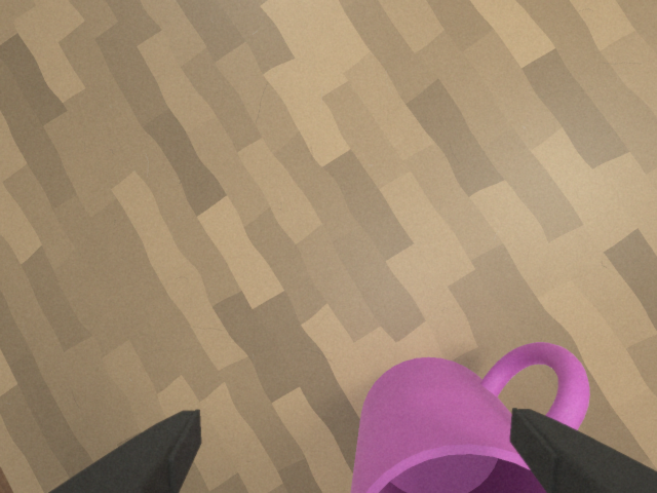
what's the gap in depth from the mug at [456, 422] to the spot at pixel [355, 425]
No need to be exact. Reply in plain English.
Seen from the camera, the spot at pixel [355, 425] lies further off than the mug at [456, 422] by about 10 cm.
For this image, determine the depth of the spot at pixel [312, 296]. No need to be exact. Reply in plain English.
The distance from the camera to the spot at pixel [312, 296] is 25 cm.
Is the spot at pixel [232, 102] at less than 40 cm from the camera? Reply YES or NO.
YES
